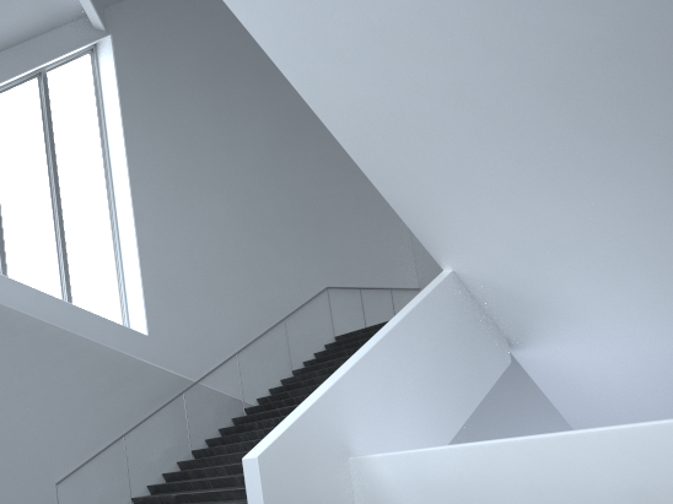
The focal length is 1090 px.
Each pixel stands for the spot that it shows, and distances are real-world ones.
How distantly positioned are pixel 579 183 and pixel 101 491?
392 inches

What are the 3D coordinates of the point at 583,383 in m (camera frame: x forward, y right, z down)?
(18.26, 4.10, 2.19)

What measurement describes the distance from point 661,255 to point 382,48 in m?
4.19

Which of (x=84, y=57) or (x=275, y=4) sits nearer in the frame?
(x=275, y=4)

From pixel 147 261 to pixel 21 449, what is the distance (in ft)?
14.7

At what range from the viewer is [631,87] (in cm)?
1090

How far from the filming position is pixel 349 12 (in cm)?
1252

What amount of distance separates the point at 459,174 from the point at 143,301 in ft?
25.7

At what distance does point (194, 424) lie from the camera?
66.2 feet

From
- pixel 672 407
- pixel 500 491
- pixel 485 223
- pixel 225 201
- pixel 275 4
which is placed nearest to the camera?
pixel 500 491

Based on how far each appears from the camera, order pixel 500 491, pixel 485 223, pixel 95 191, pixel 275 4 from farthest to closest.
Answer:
pixel 95 191 → pixel 485 223 → pixel 275 4 → pixel 500 491

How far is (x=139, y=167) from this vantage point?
20600mm

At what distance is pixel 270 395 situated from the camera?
69.1ft

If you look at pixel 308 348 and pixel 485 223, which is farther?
pixel 308 348

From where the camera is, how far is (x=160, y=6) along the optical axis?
72.2ft

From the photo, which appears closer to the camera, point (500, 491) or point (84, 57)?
point (500, 491)

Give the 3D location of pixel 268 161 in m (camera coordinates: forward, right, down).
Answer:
(23.39, -1.47, -1.95)

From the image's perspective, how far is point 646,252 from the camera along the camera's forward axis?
13.5 m

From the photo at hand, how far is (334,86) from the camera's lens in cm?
1420

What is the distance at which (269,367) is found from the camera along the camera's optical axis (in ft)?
72.2

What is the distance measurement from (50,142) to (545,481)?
1239 cm

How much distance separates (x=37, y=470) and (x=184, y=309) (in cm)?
449

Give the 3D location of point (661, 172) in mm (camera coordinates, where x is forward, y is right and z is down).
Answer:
(11851, 3459, -848)
